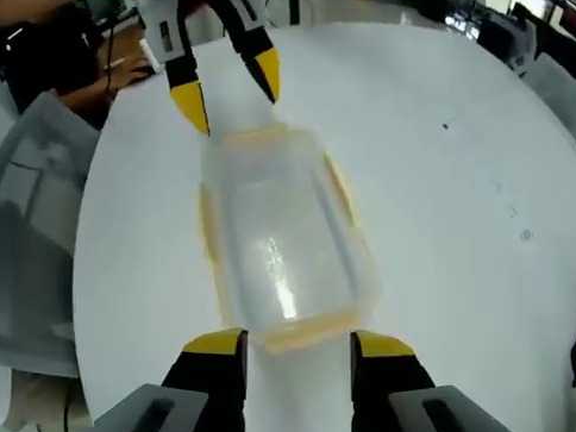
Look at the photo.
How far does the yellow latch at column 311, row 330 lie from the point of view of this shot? 20.8cm
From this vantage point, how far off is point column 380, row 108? 34.6cm
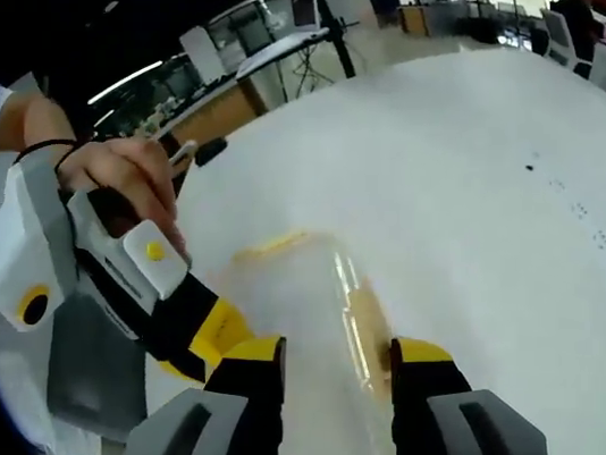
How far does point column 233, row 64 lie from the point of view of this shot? 420.0cm
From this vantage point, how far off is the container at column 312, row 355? 18.3cm
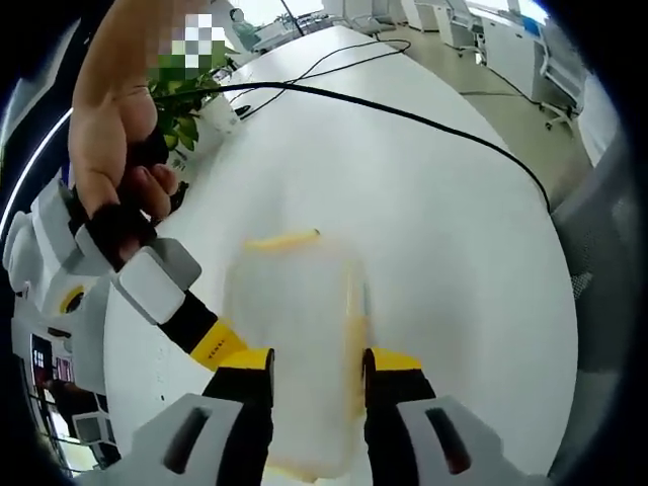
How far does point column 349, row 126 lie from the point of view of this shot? 28.6cm
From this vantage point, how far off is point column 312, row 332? 19.3cm
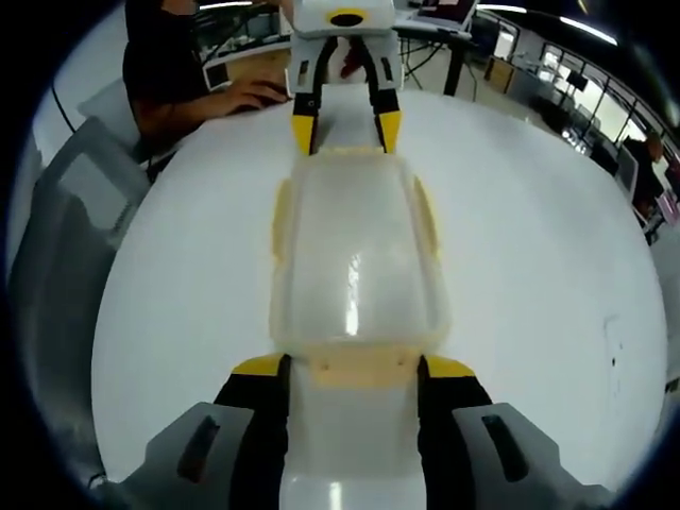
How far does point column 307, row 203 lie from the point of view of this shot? 17.5cm
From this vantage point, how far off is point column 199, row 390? 10.7cm
